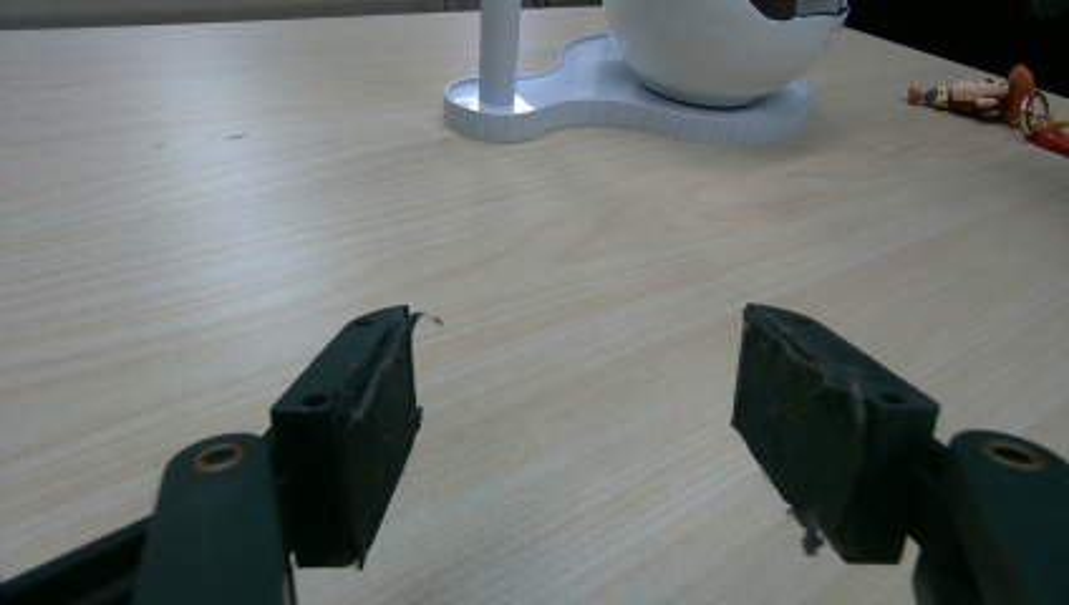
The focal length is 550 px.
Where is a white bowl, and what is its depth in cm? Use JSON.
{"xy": [709, 54], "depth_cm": 28.3}
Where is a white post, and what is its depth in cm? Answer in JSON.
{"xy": [500, 36], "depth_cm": 27.6}
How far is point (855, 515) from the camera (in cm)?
7.0
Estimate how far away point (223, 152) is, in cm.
25.4
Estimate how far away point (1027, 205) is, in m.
0.30
